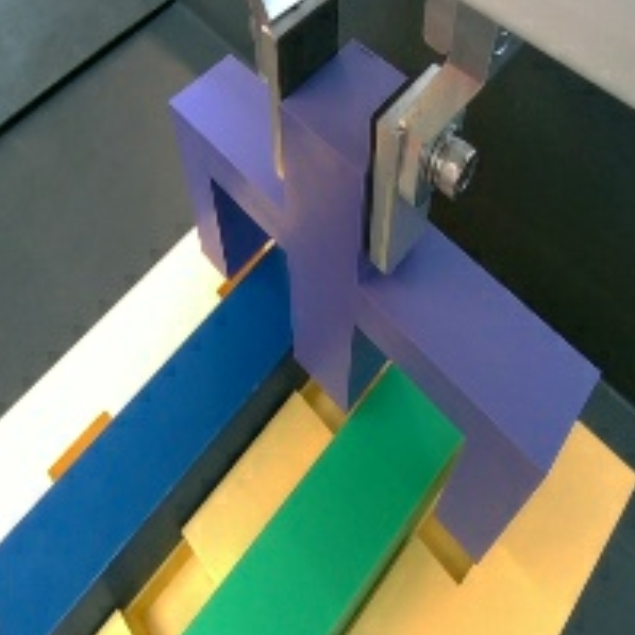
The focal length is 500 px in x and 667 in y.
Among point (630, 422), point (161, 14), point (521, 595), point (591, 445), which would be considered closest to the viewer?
point (521, 595)

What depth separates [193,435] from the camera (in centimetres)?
20.4

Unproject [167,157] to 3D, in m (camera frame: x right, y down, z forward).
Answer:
(-0.115, -0.092, 0.380)

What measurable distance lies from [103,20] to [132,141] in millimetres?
107

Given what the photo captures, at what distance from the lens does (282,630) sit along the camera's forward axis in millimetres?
173

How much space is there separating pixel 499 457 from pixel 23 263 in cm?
34.1

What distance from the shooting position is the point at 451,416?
0.141 meters

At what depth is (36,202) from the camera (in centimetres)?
37.2

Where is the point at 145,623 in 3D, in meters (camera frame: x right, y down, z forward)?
(-0.077, 0.102, 0.223)

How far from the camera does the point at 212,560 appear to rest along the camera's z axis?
0.210m

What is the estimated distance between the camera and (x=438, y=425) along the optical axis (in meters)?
0.198

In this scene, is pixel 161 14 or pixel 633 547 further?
pixel 161 14

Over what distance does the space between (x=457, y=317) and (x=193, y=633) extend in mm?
122

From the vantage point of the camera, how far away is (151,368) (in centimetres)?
25.0

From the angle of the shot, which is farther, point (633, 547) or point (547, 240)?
point (547, 240)

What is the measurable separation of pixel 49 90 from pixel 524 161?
15.12 inches

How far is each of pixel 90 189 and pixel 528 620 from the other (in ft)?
1.147

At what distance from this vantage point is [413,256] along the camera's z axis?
0.150 metres

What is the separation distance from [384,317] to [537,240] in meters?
0.185

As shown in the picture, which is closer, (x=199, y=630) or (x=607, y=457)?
(x=199, y=630)

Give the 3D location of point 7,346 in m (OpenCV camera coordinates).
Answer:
(-0.202, 0.014, 0.324)

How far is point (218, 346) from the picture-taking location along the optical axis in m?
0.219

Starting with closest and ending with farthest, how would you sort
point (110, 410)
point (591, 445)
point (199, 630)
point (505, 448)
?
point (505, 448) → point (199, 630) → point (591, 445) → point (110, 410)
